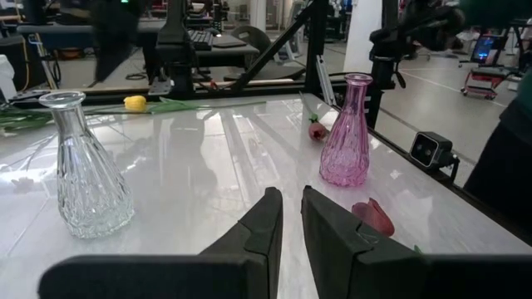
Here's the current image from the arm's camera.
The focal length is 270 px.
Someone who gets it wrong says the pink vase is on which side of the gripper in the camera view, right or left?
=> left
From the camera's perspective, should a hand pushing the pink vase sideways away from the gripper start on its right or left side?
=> left
